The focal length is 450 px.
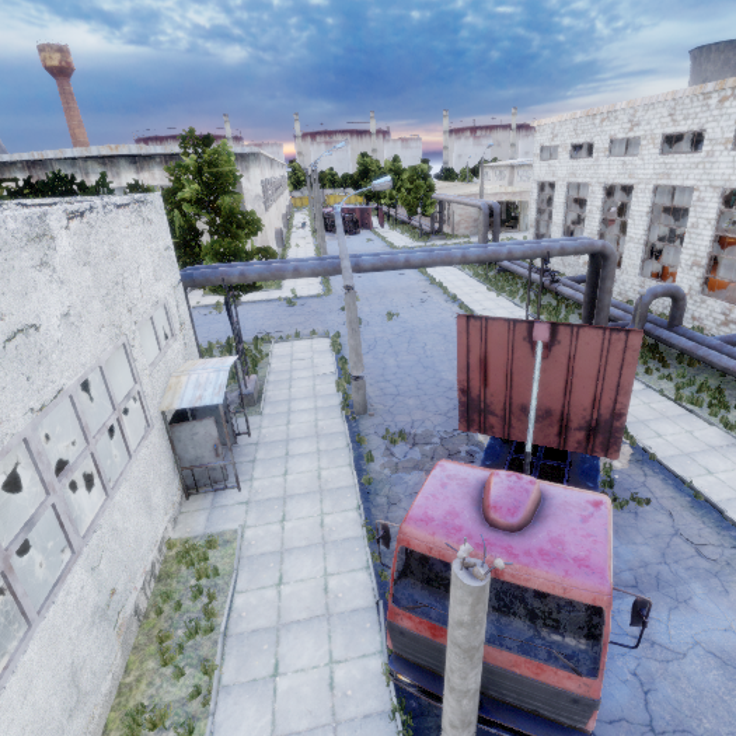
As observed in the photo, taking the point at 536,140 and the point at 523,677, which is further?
the point at 536,140

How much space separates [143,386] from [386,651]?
7.99 m

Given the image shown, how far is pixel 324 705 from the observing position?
7.84 meters

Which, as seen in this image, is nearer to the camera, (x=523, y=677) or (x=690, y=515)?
(x=523, y=677)

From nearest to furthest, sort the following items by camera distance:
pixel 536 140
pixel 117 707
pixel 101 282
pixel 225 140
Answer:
pixel 117 707 < pixel 101 282 < pixel 225 140 < pixel 536 140

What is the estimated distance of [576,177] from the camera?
30.6 meters

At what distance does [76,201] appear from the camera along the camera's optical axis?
45.3 ft

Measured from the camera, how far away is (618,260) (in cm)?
3244

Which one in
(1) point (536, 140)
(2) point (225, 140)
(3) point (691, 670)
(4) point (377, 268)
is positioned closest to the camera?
(3) point (691, 670)

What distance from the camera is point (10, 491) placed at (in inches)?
554

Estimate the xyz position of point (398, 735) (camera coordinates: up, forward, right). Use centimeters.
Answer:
(-586, 725, 52)

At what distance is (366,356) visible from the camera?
71.9 ft

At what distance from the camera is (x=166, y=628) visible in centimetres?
950

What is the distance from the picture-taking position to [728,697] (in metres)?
7.24

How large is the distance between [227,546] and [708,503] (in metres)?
12.3

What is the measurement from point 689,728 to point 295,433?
12.3 metres

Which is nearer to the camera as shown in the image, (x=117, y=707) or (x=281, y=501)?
(x=117, y=707)

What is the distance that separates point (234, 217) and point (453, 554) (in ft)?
57.6

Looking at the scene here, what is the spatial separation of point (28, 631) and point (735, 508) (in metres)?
14.7

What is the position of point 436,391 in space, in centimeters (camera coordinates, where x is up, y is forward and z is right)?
(-95, 1803, 283)

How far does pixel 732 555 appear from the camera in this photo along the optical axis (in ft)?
31.9

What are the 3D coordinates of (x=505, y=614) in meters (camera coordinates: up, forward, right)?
(-3.49, 6.29, 1.96)

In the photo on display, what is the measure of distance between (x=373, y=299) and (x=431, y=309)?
4802 millimetres
